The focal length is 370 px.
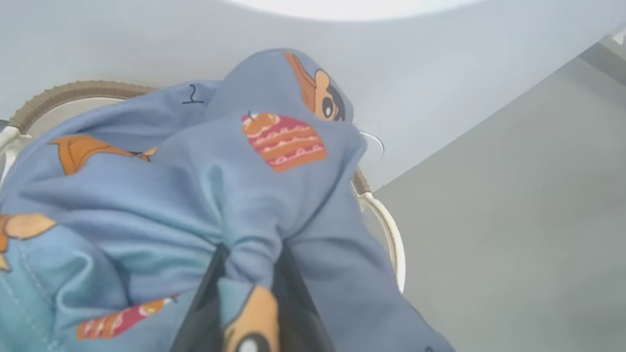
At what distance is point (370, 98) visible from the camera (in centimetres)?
33.8

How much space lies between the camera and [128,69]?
258 mm

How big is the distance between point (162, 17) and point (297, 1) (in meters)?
0.088

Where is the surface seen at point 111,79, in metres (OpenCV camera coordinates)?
(-0.149, -0.072, 0.261)

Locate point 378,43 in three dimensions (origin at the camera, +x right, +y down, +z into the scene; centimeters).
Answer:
(4.6, -9.6, 28.2)

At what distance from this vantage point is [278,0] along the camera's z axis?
246mm

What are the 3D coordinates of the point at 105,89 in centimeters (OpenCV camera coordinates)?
(-15.1, -6.4, 25.6)

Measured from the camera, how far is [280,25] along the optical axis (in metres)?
0.254

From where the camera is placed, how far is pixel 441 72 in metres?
0.322

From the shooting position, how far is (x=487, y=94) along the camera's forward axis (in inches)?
14.22

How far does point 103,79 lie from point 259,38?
119 mm

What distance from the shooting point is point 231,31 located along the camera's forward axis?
9.82 inches

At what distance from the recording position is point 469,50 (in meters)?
0.305

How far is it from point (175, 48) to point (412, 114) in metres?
0.224

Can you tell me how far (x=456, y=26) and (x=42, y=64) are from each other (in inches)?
11.47

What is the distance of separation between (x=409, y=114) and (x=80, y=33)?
28.1cm

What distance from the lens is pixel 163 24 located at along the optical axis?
0.234 meters
